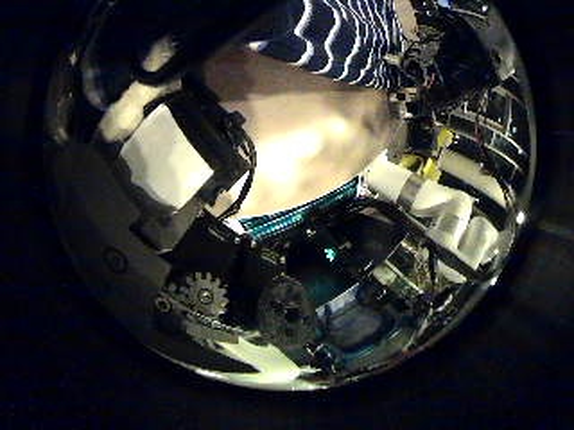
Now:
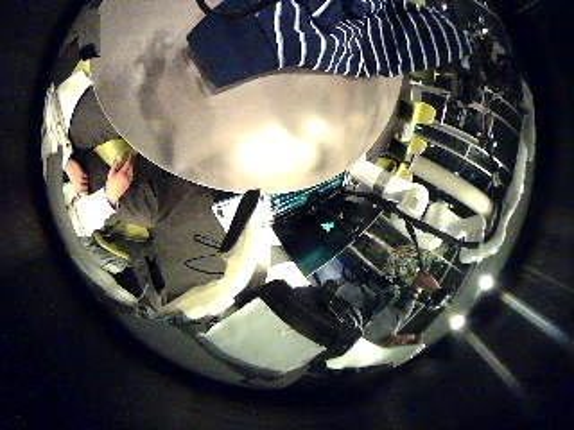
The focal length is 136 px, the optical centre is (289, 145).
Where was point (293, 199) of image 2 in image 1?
[280, 220]
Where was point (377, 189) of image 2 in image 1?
[402, 203]
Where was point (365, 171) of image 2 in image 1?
[386, 175]
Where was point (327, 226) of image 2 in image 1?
[331, 254]
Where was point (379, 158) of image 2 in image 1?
[404, 155]
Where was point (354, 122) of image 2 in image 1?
[356, 101]
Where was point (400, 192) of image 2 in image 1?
[434, 207]
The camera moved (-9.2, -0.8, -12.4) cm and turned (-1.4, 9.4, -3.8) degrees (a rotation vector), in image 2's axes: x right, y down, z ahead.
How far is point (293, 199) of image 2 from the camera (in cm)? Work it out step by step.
Same point in image 1: (280, 220)
Lens distortion: too large to triangulate
Depth ~ 41.0 cm
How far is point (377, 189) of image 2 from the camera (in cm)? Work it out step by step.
Same point in image 1: (402, 203)
Lens distortion: too large to triangulate
Depth ~ 41.5 cm
